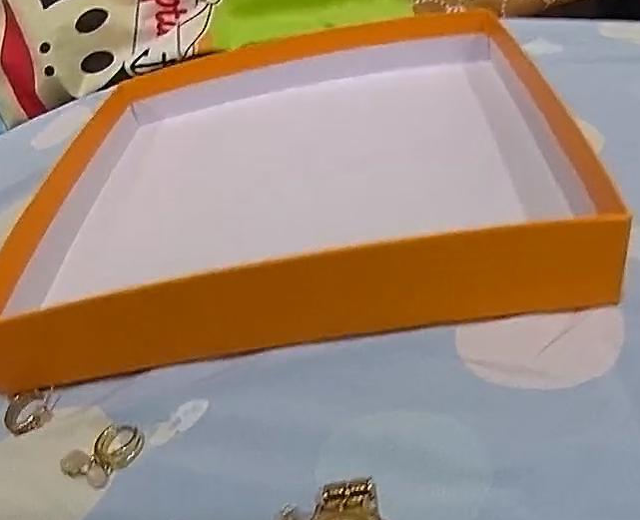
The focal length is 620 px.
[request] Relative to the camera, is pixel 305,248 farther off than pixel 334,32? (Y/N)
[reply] N
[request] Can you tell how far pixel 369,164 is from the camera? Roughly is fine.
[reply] 253 mm
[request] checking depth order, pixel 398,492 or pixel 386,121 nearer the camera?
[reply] Pixel 398,492
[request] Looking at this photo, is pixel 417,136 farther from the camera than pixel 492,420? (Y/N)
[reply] Y
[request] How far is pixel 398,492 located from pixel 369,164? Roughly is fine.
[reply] 151 mm
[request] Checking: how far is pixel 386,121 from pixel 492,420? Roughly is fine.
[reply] 173 mm
